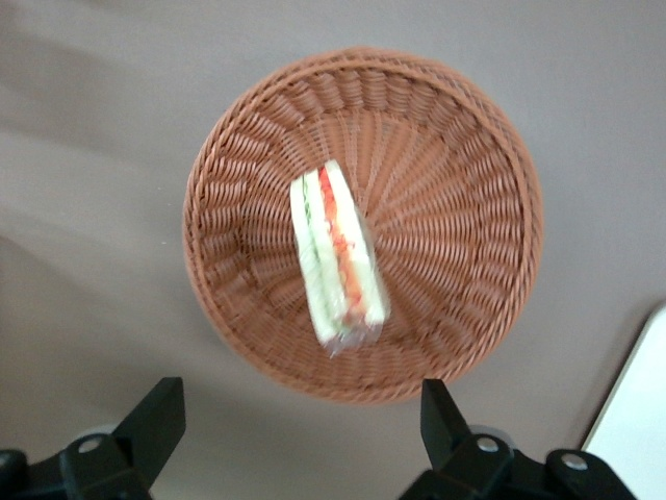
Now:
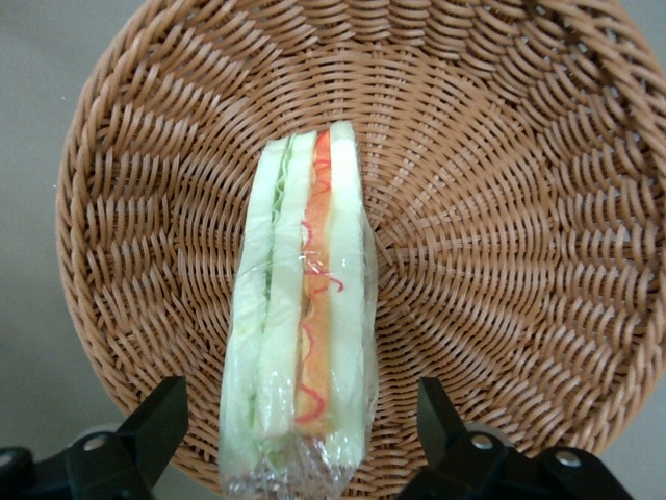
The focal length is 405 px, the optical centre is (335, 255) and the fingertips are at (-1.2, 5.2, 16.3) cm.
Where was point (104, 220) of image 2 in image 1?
[210, 251]
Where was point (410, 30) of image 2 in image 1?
[355, 101]
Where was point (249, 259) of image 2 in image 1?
[302, 246]
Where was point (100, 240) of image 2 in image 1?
[210, 263]
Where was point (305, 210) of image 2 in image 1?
[324, 214]
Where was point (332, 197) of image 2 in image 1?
[337, 203]
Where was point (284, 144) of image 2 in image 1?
[301, 181]
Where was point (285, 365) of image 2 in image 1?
[337, 286]
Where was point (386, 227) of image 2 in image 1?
[371, 213]
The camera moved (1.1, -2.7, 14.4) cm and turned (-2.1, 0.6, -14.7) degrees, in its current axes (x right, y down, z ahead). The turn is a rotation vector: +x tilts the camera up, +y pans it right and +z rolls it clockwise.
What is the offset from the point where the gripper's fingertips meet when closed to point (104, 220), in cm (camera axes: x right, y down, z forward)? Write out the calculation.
Same point in image 1: (210, 251)
Lens distortion: small
Without the rotation = (210, 251) rotated by (2.1, -0.6, 14.7) degrees = (212, 204)
Parallax in x = 212 − 104 = 108 px
Pixels from centre = 212 − 335 = -123 px
Depth = (focal length × move right − pixels from centre × move ahead) / parallax = (405 × 1.1 − (-123) × 14.4) / 108 = (445.5 − (-1771.2)) / 108 = 2216.7 / 108 = 20.5 cm
Right of the camera ≈ -11.8 cm
Down from the camera ≈ -1.8 cm
From the fingertips = (right, down, depth) − fingertips = (-11.8, -1.8, 20.5) − (-1.2, 5.2, 16.3) = (-10.6, -7.0, 4.2) cm
Between the fingers? no
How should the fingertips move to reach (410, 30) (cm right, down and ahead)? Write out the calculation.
Same point in image 1: (355, 101)
Lens distortion: small
Without the rotation = (355, 101) rotated by (2.1, -0.6, 14.7) degrees = (392, 94)
Parallax in y = 94 − 30 = 64 px
Pixels from centre = 94 − 255 = -161 px
Depth = (focal length × move down − pixels from centre × move ahead) / parallax = (405 × (-2.7) − (-161) × 14.4) / 64 = (-1093.5 − (-2318.4)) / 64 = 1224.9 / 64 = 19.1 cm
Right of the camera = (x − centre x) × depth / focal length = (410 − 335) × 19.1 / 405 = 3.5 cm
Down from the camera = (y − centre y) × depth / focal length = (30 − 255) × 19.1 / 405 = -10.6 cm
From the fingertips = (right, down, depth) − fingertips = (3.5, -10.6, 19.1) − (-1.2, 5.2, 16.3) = (4.7, -15.8, 2.8) cm
Between the fingers? no
